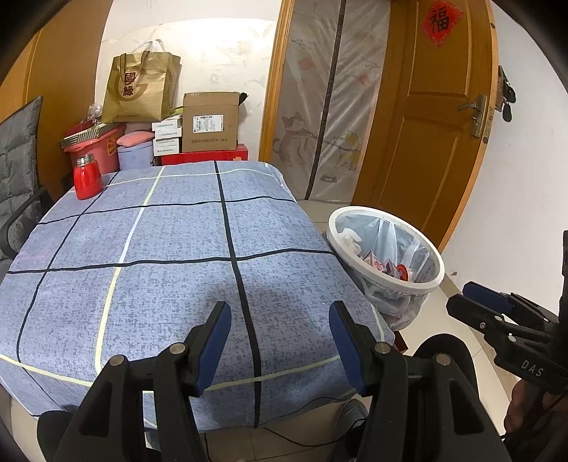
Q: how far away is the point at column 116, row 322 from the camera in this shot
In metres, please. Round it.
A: About 0.17 m.
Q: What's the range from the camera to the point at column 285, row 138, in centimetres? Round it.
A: About 133 cm.
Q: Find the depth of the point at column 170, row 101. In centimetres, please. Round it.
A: About 72 cm.
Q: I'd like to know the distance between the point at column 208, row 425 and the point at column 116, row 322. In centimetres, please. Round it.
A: About 17 cm.
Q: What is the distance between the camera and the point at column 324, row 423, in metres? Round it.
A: About 0.50 m.
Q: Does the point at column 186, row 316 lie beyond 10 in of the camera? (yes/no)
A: No.
